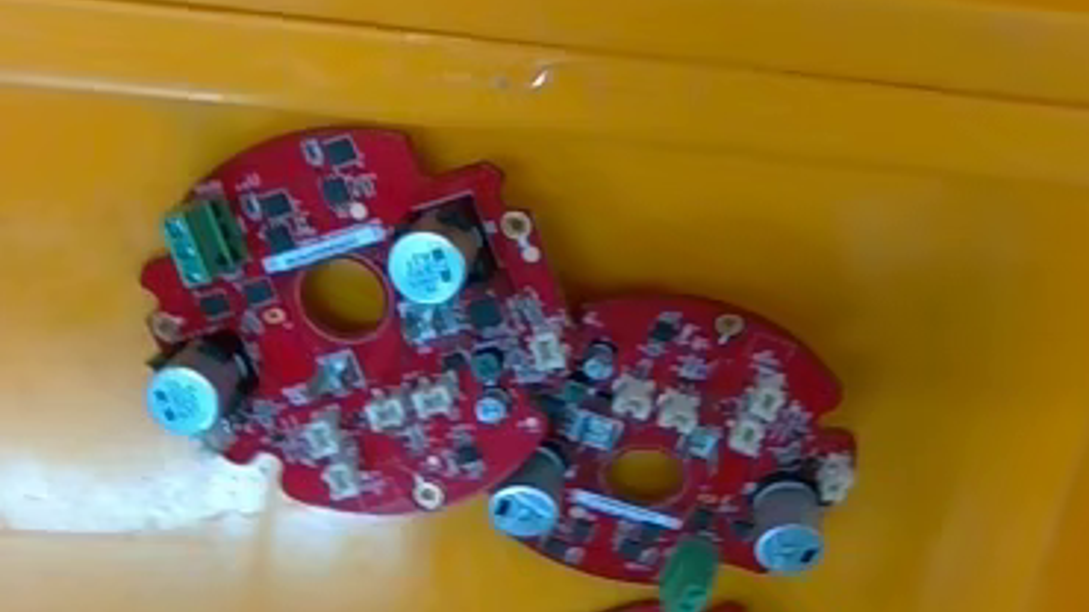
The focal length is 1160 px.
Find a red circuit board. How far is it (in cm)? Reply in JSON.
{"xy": [404, 413], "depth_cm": 25.2}
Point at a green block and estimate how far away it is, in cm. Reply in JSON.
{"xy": [690, 575], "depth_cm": 28.6}
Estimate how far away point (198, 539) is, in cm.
28.0
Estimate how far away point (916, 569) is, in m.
0.31
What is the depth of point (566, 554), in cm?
29.4
